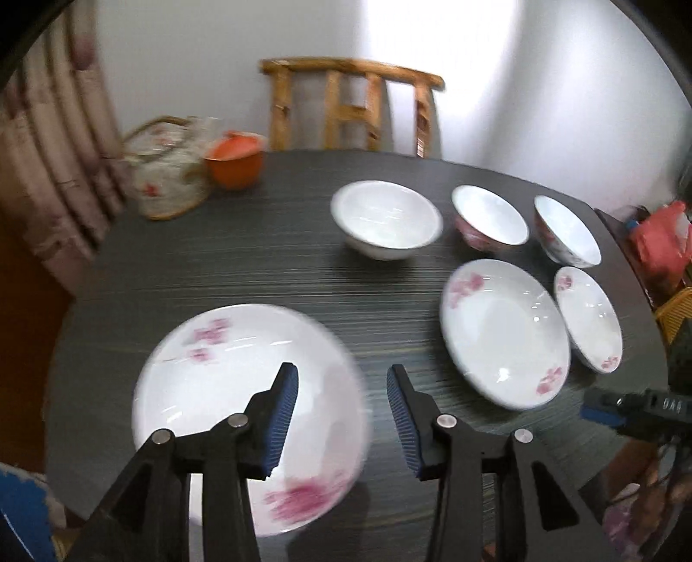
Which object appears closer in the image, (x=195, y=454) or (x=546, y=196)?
(x=195, y=454)

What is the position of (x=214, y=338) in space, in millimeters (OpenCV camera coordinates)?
(-106, 34, 202)

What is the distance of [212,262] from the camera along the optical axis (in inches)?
11.03

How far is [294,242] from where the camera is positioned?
0.303 metres

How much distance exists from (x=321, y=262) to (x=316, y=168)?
20.3 centimetres

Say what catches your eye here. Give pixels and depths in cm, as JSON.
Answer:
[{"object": "table", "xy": [282, 268], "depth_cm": 28.1}]

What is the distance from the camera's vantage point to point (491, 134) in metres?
0.536

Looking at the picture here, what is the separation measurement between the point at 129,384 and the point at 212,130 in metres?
0.374

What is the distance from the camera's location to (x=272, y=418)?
7.9 centimetres

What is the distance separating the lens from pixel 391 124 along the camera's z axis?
0.559 m

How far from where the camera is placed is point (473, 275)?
267 millimetres

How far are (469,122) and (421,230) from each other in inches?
21.04

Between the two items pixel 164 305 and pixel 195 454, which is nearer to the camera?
pixel 195 454

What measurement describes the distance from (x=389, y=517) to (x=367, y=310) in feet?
0.644

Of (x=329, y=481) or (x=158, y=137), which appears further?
(x=158, y=137)

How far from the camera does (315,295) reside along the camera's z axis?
26.6 centimetres

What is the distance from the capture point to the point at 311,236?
31.0 centimetres

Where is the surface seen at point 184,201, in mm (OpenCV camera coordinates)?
(-229, -140, 319)
